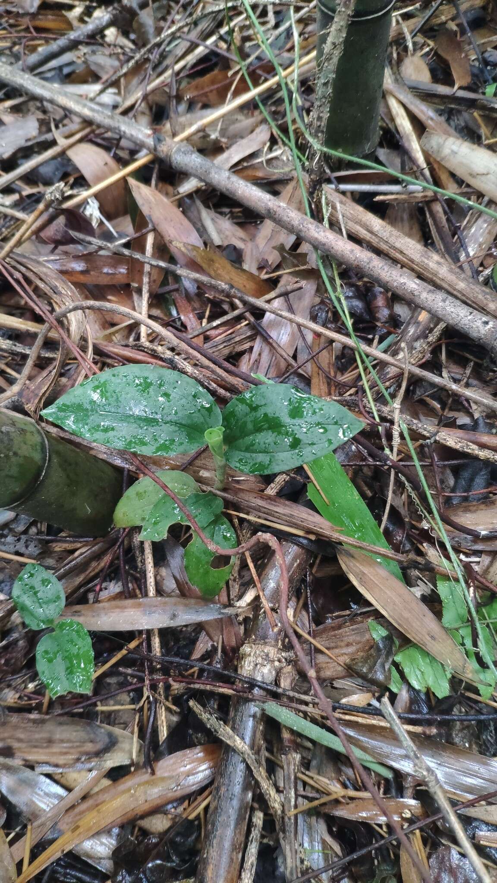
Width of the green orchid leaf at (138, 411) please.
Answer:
1.7 inches
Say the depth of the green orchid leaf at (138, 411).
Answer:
10.7 inches
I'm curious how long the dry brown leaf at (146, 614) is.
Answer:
3.9 inches
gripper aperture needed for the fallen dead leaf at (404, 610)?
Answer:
0.7 inches
